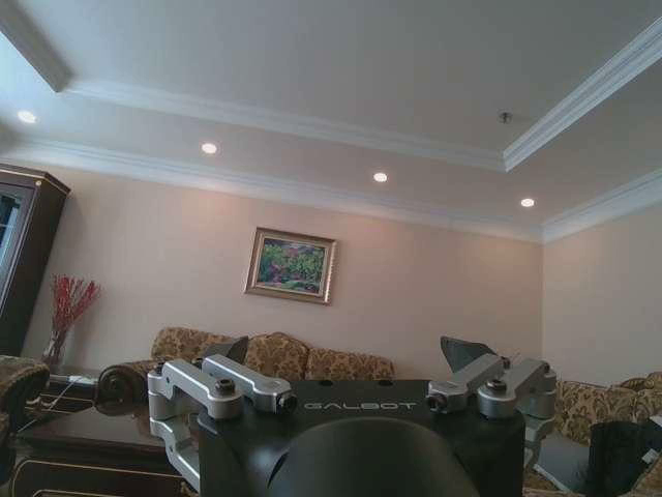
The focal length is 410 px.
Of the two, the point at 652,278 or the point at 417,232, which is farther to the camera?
the point at 417,232

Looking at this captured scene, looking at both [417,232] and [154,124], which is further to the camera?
[417,232]

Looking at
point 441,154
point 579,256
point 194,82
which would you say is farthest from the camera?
point 579,256

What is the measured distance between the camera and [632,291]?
2978mm

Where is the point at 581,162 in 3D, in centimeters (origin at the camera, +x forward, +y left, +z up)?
(288.0, -183.5, 63.8)

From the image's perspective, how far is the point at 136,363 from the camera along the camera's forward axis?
2.69 metres

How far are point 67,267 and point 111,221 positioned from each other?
54.0 cm

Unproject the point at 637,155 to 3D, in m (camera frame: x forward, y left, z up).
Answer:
(2.720, -2.115, 0.646)

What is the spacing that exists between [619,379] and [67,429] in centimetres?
345.5

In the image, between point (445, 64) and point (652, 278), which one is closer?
point (445, 64)

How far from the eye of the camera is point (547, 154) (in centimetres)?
284.1

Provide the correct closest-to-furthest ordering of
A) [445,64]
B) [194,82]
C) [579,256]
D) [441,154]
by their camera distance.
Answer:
[445,64], [194,82], [441,154], [579,256]

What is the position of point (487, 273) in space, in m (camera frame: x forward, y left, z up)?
(3.970, -1.586, -0.227)

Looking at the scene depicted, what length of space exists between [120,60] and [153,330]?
2.13 m

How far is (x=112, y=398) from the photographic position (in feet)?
8.42

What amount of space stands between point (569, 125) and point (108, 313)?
12.367 ft

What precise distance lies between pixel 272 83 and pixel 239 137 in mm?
658

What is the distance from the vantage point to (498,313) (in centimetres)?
388.9

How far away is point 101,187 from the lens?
3711mm

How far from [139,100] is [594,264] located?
3849 millimetres

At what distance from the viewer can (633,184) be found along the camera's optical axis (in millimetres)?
3054

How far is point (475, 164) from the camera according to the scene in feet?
10.27

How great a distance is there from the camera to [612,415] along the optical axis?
2053 mm
